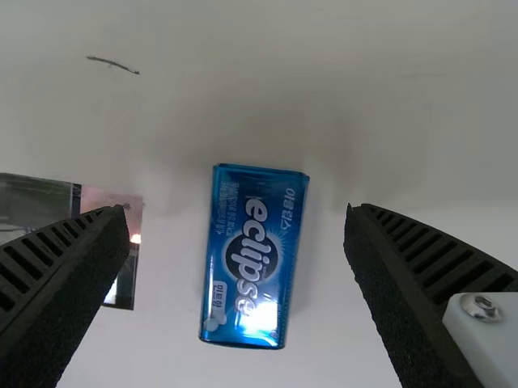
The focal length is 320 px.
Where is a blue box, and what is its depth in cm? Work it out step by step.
Pixel: (257, 202)
Endpoints: (242, 347), (262, 168)
Apparent span = √((262 - 242)² + (347 - 168)²) = 180 px
Physical span ≈ 7.8 cm
Depth = focal length · physical span / apparent span = 320 · 7.8 / 180 = 13.9 cm
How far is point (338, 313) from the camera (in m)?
0.159
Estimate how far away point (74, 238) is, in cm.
9.2
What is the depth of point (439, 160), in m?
0.146
